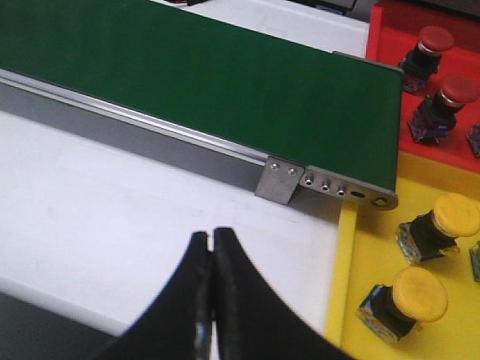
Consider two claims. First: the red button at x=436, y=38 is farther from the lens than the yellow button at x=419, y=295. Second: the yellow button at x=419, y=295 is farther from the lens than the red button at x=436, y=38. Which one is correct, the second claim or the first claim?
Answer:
the first claim
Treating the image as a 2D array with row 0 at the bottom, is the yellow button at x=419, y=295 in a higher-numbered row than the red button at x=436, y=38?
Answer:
no
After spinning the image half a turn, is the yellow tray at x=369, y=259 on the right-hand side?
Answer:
no
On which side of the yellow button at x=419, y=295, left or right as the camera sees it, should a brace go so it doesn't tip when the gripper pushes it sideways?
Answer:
right
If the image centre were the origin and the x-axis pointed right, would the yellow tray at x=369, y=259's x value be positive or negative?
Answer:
positive
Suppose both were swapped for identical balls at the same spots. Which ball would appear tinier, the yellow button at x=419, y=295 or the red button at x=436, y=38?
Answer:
the red button
